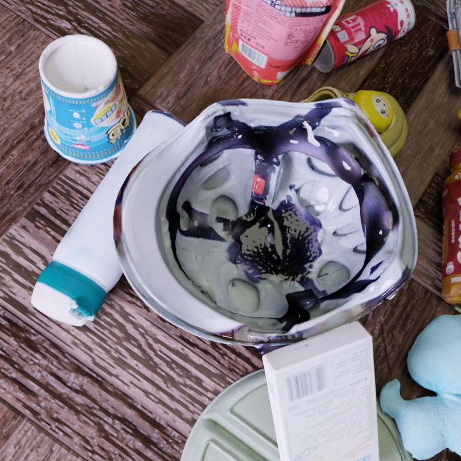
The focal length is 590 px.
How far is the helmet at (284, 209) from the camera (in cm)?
55.3
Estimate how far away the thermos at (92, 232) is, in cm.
57.8
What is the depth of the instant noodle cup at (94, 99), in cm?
59.3
